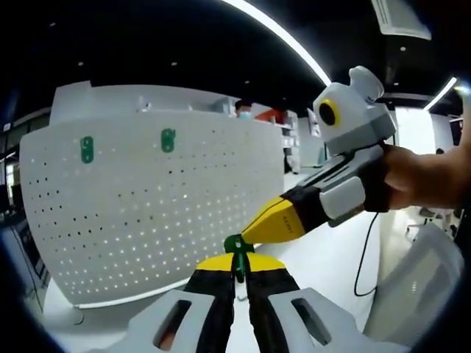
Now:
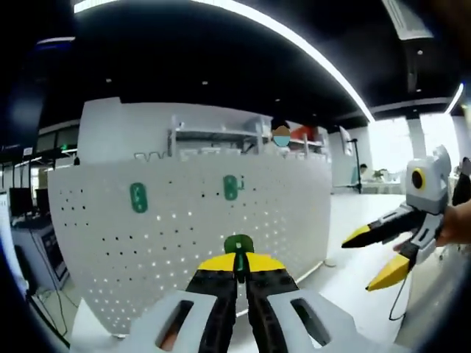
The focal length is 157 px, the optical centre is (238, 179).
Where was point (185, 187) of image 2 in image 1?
[126, 138]
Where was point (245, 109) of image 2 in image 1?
[214, 91]
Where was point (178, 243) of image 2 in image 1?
[118, 193]
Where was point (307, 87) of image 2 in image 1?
[278, 71]
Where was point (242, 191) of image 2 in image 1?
[179, 144]
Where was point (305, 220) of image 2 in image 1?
[252, 182]
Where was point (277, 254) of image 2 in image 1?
[222, 215]
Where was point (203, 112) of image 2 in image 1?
[171, 94]
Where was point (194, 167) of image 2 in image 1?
[135, 120]
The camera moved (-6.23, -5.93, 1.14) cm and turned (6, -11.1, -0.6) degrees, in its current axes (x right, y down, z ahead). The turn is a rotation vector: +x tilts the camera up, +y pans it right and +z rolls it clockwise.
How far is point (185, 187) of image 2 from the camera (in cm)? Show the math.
Match in image 1: (126, 138)
Lens distortion: too large to triangulate
Depth ≈ 23.6 cm
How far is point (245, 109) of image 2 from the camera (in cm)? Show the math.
Match in image 1: (214, 91)
Lens distortion: too large to triangulate
Depth ≈ 324.2 cm
